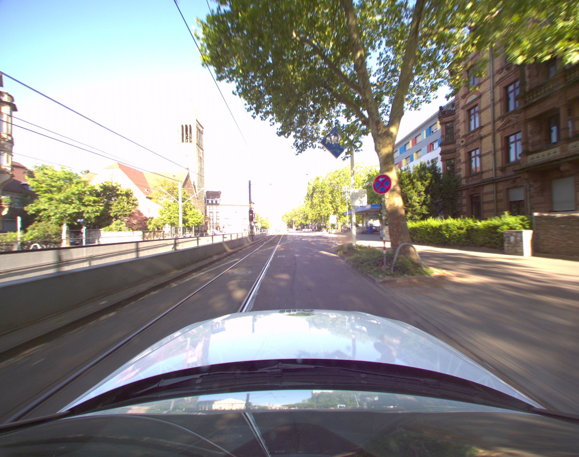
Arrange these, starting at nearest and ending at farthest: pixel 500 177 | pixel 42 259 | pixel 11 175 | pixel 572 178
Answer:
1. pixel 42 259
2. pixel 572 178
3. pixel 500 177
4. pixel 11 175

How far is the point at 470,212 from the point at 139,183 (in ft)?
242

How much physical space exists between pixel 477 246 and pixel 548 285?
304 inches

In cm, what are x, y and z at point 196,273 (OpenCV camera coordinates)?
(-348, 167, 781)

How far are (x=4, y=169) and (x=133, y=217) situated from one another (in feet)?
64.2

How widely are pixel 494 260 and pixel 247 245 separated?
16.3m

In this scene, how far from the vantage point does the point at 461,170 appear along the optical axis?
62.6 ft

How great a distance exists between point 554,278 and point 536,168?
11381 millimetres

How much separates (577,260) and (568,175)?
8.16 metres

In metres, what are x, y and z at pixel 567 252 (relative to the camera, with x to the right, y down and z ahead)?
(9.88, 0.90, 7.83)

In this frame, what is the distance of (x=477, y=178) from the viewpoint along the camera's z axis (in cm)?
1753

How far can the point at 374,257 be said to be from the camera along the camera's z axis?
283 inches

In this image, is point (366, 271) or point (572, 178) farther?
point (572, 178)

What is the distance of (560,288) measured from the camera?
14.9 feet

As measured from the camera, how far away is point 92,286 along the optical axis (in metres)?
4.29

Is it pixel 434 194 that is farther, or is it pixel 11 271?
pixel 434 194

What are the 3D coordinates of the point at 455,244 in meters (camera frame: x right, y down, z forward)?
(9.47, 1.02, 12.70)

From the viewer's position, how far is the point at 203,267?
856 centimetres

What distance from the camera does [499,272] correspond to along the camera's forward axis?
6.16m

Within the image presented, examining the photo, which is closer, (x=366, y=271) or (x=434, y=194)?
(x=366, y=271)

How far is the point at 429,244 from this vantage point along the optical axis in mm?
15021

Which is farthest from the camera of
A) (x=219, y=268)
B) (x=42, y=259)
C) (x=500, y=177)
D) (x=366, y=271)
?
(x=500, y=177)

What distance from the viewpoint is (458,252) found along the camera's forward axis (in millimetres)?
10575
